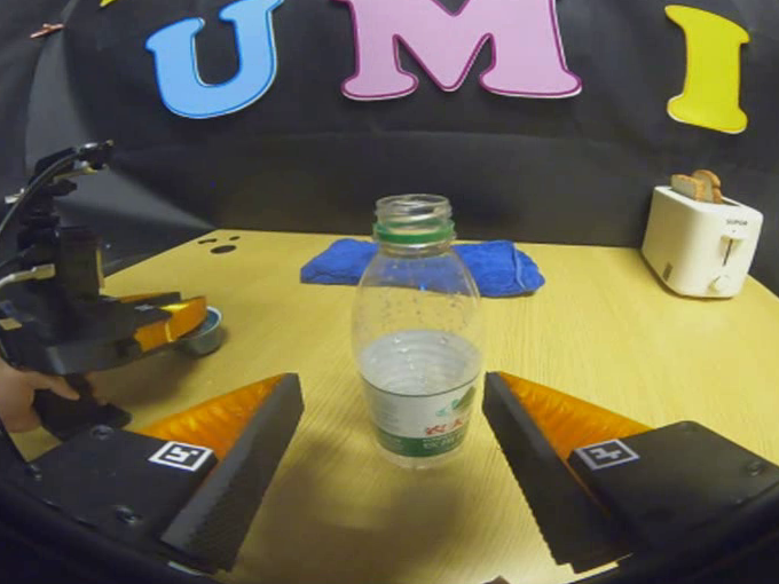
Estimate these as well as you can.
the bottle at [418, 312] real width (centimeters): 5.9
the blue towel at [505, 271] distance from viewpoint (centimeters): 50.9
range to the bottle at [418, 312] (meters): 0.145
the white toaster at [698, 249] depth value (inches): 14.0
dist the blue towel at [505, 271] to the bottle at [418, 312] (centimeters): 39.5
